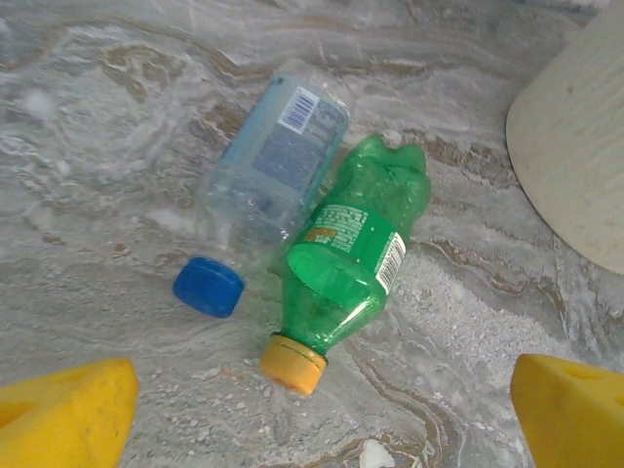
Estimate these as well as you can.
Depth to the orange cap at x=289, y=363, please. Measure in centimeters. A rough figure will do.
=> 18 centimeters
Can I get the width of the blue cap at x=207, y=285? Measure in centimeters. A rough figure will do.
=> 3 centimeters
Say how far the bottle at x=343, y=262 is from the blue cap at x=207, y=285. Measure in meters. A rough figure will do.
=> 0.07 meters
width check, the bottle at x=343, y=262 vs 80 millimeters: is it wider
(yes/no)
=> no
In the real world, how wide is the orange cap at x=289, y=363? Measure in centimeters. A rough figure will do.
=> 2 centimeters
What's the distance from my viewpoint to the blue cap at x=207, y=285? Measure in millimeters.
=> 179 millimeters
